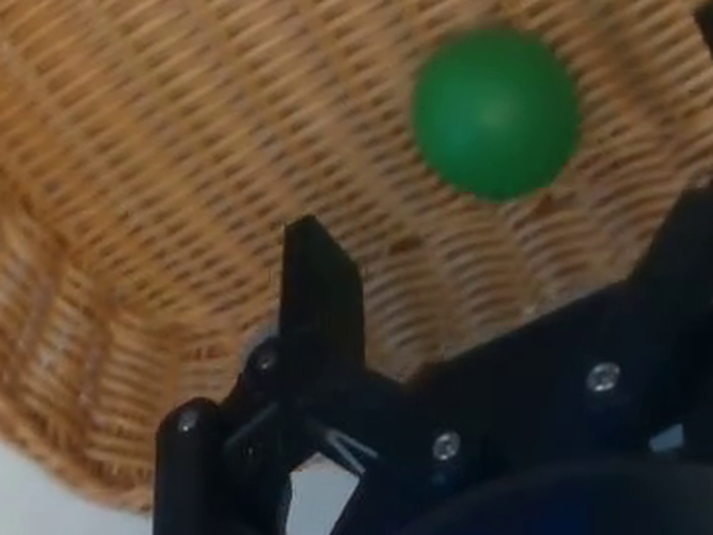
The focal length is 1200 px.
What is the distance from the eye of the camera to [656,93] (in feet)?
1.069

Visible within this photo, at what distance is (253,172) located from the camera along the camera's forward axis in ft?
1.158

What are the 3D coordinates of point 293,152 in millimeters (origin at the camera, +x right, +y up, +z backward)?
(-18, 33, -348)

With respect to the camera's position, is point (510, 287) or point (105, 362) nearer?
point (510, 287)

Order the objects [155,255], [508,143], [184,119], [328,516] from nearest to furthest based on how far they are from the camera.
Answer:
[508,143], [184,119], [155,255], [328,516]

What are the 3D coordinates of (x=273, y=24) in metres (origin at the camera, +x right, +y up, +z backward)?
(-0.022, 0.066, -0.327)

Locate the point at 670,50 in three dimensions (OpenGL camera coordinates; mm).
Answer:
(83, 57, -319)

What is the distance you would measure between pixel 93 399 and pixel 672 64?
19.9 centimetres

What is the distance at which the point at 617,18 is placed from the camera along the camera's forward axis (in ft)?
1.035

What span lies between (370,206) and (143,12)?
8.4 centimetres

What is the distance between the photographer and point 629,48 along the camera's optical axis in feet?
1.049

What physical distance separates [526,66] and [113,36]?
114 mm

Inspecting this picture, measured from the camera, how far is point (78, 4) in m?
0.332

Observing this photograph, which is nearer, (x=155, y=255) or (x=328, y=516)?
(x=155, y=255)

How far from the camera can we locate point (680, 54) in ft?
1.045

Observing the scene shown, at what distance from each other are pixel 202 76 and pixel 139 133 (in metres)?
0.028

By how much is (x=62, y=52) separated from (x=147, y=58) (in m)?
0.024

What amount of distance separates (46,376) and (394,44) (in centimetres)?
14.5

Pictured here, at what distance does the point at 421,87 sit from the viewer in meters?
0.319

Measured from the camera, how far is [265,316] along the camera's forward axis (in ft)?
1.251

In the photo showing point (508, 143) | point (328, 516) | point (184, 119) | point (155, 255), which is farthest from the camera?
point (328, 516)

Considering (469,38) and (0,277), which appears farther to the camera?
(0,277)

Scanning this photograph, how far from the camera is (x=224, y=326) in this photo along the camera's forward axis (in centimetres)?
38.6
